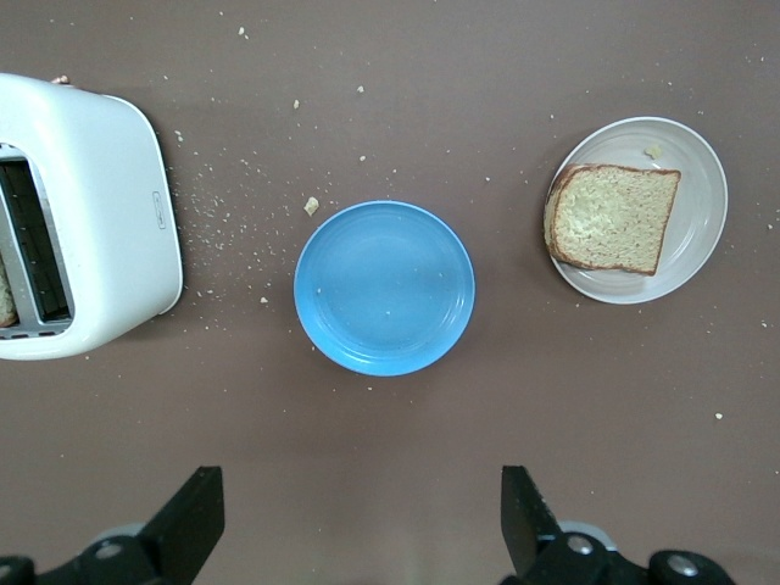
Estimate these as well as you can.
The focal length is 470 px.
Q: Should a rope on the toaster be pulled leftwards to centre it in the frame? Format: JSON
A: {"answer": "no"}
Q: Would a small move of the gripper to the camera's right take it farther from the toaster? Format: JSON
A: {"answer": "yes"}
